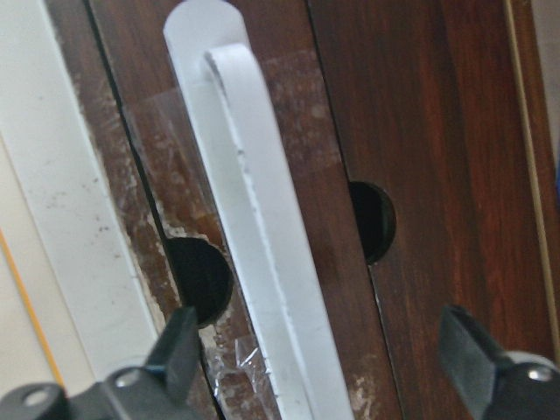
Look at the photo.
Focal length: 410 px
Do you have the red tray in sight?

No

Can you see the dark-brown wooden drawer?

Yes

